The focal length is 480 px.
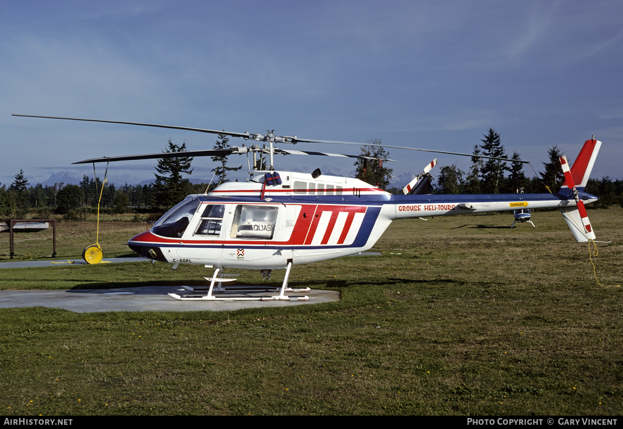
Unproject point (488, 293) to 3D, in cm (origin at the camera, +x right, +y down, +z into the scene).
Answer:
(496, 221, 1345)

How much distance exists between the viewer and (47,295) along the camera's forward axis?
42.4 feet

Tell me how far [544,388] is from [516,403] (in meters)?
0.75

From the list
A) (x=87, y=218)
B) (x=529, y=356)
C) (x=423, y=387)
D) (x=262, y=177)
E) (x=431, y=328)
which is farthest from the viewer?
(x=87, y=218)

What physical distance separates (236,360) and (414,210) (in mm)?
7691

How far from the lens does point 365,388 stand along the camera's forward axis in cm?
633

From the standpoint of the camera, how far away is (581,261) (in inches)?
769

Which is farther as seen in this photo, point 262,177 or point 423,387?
point 262,177

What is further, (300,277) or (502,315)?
(300,277)

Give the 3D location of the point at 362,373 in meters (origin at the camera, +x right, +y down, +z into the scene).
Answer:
(0.73, 2.29, 6.90)

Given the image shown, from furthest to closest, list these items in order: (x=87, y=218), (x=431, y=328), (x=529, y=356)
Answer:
(x=87, y=218) > (x=431, y=328) > (x=529, y=356)

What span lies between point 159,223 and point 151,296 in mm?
2013

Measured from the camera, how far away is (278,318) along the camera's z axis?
34.8 feet

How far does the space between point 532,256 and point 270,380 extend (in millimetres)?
18989

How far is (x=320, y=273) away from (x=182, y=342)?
10357 mm

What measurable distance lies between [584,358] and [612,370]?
623mm

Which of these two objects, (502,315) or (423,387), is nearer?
(423,387)

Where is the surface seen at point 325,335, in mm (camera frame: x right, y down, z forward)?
(270, 2288, 9094)

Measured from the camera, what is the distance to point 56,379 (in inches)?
260

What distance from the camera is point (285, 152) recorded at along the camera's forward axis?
13.1m

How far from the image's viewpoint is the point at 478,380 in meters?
6.59

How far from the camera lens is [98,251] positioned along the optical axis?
15.7 meters

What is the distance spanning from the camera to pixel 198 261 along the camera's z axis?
12695 millimetres
